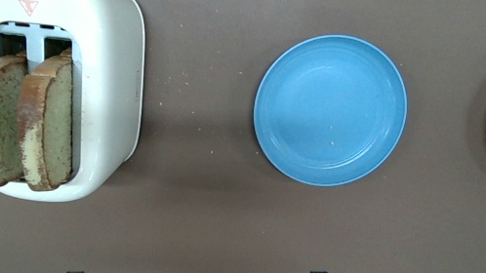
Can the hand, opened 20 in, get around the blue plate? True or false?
True.
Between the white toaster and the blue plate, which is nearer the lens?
The white toaster.
